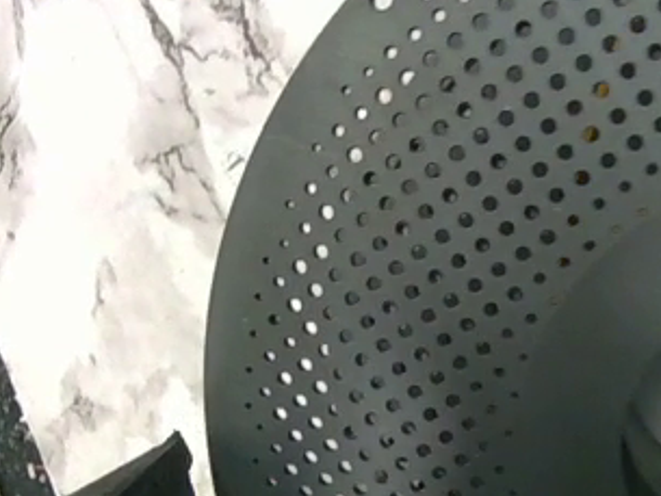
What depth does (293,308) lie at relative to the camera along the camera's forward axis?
14.5cm

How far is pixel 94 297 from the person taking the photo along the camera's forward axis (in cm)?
23.7

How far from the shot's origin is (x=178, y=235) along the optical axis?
226 mm

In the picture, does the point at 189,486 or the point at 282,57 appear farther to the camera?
the point at 282,57

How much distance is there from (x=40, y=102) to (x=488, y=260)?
14.7 cm

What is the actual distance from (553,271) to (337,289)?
36 mm

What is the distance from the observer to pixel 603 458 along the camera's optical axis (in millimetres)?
130

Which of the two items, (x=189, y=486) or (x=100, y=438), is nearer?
(x=189, y=486)

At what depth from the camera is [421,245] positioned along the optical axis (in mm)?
138

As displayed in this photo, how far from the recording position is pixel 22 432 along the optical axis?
265 millimetres

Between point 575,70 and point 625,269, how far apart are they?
31mm

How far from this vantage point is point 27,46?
0.235m

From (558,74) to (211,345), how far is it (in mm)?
73

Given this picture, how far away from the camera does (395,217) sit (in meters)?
0.137

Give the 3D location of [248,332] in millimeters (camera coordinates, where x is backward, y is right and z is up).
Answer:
(-148, -14, -15)

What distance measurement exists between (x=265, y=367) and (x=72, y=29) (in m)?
0.122

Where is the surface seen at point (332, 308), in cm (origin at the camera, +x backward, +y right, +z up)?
(-14.4, 0.1, -1.0)

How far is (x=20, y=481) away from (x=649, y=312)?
0.209m

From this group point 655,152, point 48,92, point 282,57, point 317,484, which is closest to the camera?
point 655,152

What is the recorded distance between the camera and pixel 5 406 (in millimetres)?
268

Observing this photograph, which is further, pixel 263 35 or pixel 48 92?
pixel 48 92

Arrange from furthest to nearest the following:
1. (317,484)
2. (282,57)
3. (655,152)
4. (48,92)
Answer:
(48,92) > (282,57) > (317,484) > (655,152)

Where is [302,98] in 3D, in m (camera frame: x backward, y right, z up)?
(-0.140, -0.004, 0.023)
